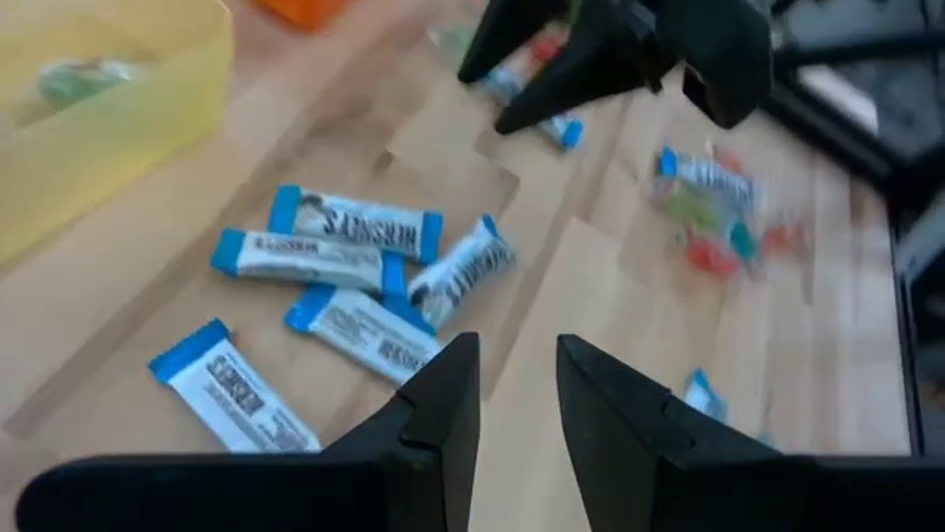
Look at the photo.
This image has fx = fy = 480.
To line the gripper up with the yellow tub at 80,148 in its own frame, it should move 0.175 m to the left and 0.036 m up.
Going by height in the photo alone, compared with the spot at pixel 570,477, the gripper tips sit higher.
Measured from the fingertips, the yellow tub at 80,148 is 0.207 m away.
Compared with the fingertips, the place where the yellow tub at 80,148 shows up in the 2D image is higher.
